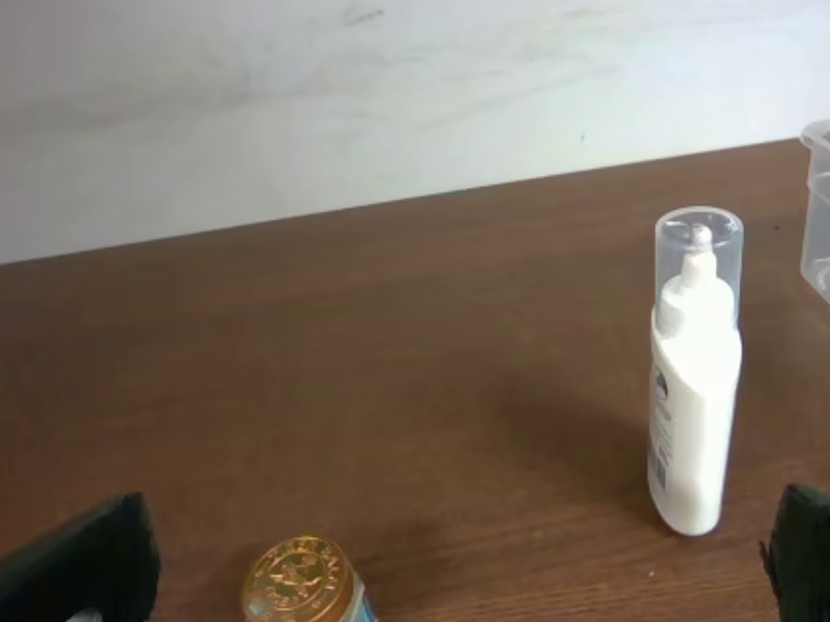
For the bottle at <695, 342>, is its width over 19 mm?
yes

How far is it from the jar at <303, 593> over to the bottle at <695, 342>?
About 163 mm.

